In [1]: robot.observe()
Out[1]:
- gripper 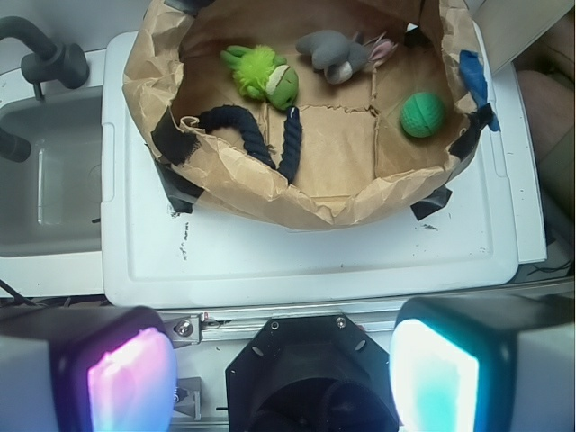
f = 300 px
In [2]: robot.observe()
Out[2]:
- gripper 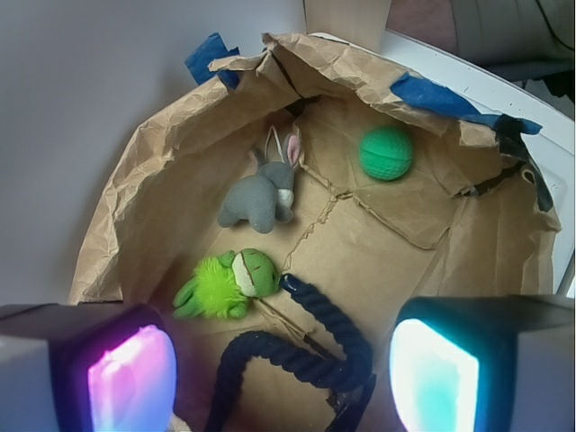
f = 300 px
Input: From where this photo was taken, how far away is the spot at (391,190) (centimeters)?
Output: 23.6
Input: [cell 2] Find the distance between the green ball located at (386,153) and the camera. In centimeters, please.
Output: 21.2
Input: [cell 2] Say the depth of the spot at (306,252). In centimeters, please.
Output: 23.6
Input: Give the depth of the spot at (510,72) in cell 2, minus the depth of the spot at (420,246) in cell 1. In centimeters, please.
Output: 12.8
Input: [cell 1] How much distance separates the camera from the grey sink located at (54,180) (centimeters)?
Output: 34.1
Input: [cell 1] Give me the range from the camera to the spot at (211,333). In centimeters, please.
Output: 28.3
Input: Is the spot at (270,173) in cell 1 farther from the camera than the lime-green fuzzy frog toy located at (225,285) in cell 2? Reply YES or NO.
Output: NO.
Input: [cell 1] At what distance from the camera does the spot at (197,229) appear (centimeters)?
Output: 29.2
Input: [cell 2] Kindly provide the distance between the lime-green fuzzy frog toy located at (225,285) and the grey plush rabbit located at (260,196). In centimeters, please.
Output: 6.8
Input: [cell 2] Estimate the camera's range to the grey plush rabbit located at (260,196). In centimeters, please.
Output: 20.9
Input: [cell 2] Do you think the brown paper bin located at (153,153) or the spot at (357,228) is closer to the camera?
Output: brown paper bin located at (153,153)
